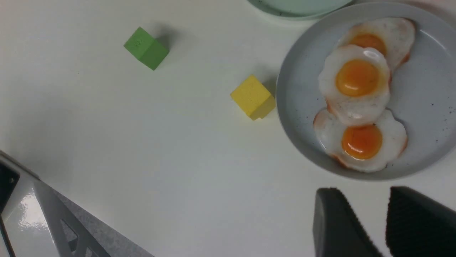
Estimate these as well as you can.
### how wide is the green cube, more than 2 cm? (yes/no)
Yes

